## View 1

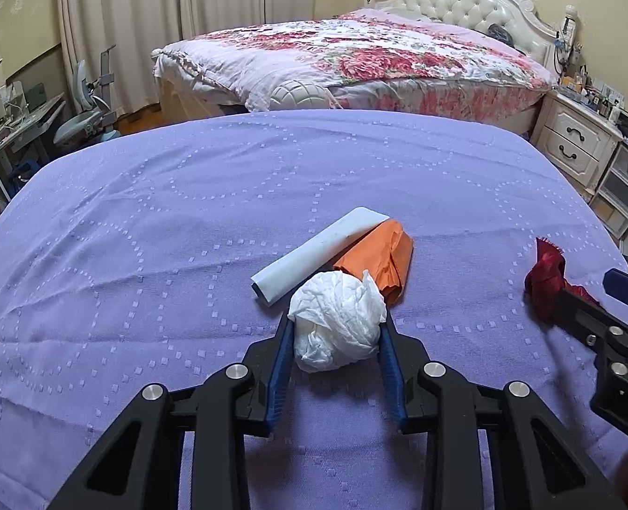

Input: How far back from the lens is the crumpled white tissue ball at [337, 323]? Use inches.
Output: about 4.0 in
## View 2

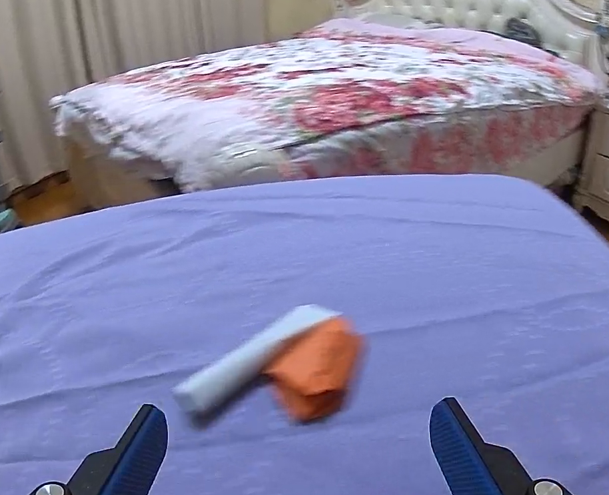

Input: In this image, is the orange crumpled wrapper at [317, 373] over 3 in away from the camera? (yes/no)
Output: yes
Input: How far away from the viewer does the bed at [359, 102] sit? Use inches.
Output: about 25.8 in
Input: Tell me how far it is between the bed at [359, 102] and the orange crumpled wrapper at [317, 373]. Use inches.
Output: about 22.5 in
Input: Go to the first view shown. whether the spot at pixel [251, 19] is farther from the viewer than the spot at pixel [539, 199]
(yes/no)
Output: yes
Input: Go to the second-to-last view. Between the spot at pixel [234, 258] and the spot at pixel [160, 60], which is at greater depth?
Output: the spot at pixel [160, 60]
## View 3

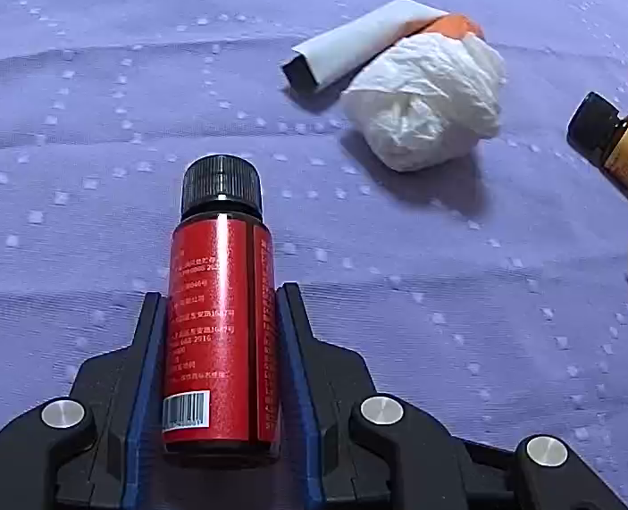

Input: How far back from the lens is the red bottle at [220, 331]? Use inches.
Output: about 4.1 in
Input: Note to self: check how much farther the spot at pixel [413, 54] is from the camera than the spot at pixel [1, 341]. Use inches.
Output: about 1.5 in
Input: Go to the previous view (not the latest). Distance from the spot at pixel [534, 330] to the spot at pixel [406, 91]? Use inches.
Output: about 25.2 in
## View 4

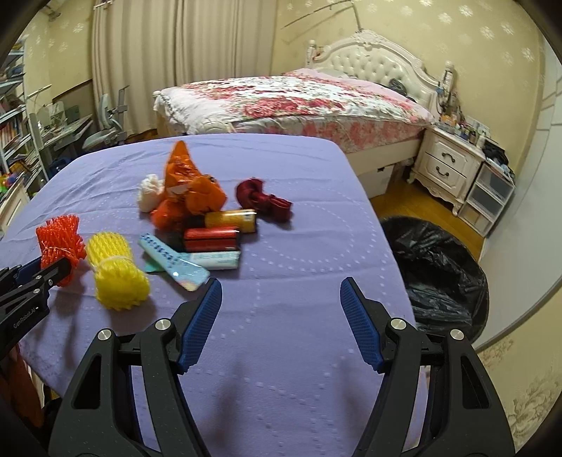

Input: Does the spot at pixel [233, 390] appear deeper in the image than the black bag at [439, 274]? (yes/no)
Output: no
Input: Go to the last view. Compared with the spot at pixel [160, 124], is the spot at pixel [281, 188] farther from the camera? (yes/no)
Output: no
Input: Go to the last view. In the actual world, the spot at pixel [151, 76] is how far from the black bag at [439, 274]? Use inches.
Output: about 119.7 in
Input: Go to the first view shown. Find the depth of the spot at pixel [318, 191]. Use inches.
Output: about 7.9 in
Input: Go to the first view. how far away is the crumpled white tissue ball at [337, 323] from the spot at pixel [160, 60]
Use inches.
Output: about 69.6 in
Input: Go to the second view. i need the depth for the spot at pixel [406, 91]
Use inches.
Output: about 29.0 in
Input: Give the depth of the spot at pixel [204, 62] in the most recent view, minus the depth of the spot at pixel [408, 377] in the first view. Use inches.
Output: 77.8 in
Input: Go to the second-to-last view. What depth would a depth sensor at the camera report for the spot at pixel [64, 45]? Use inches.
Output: about 6.7 in
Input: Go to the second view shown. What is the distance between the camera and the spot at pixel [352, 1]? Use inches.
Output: about 97.6 in
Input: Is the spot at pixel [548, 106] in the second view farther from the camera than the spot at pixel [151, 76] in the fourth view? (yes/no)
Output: no
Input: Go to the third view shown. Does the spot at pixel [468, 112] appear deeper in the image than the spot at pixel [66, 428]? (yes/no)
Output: yes
